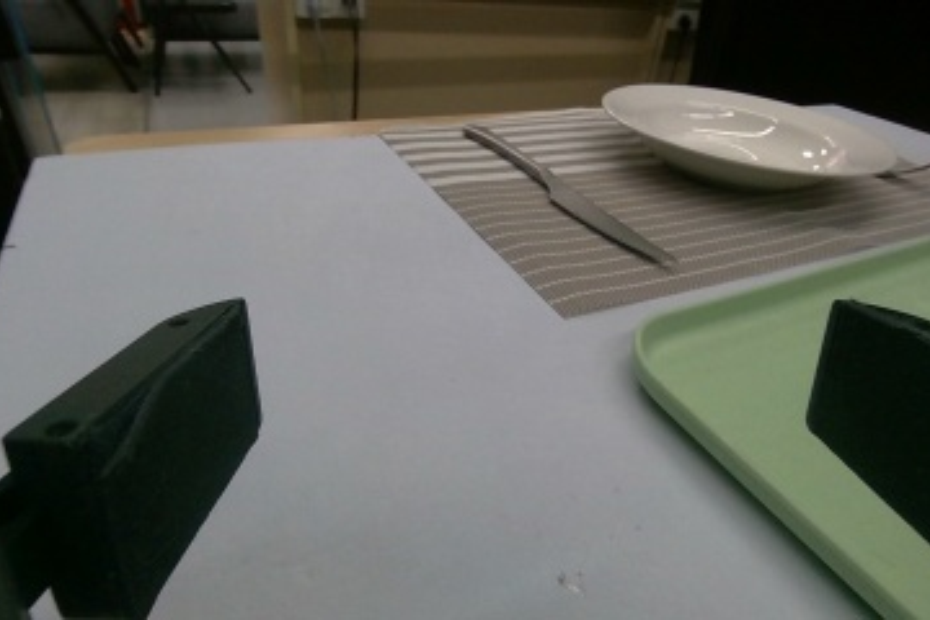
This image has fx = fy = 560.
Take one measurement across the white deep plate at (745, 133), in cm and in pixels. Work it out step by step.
Physical span ≈ 19.3 cm
Edge pixels: (605, 112), (891, 170)
Span in pixels = √((891 - 605)² + (170 - 112)²) = 292 px
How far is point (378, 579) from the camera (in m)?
0.147
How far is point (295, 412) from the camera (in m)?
0.194
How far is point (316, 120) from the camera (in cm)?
153.1
